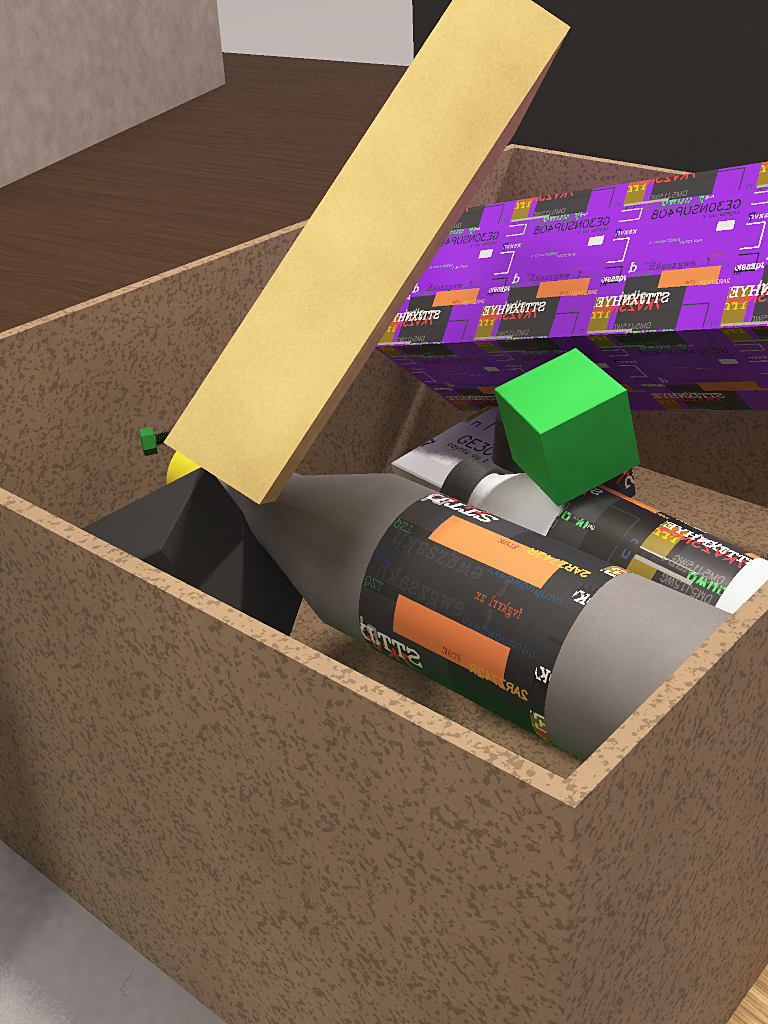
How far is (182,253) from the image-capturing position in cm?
329.0

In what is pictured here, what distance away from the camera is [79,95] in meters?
4.28

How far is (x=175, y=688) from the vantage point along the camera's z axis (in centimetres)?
31.4

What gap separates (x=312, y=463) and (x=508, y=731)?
179 millimetres

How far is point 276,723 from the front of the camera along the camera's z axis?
0.29 metres

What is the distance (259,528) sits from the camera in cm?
44.7

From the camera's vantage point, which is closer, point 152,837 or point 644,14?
point 152,837

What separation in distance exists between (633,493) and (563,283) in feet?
0.35

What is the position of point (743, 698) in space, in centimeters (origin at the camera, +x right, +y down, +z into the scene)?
(8.6, 4.4, 28.6)

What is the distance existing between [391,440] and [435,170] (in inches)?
12.27

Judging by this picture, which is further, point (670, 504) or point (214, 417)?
point (670, 504)

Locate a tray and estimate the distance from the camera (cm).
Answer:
(368, 244), 33.9 cm

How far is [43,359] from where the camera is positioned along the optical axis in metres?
0.46

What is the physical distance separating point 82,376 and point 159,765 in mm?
194

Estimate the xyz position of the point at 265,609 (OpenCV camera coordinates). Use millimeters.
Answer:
(-43, 35, 437)

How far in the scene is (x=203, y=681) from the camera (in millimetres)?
302

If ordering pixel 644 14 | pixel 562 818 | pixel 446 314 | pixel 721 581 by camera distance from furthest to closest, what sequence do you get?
pixel 644 14 > pixel 446 314 > pixel 721 581 > pixel 562 818

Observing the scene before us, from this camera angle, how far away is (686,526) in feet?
1.47
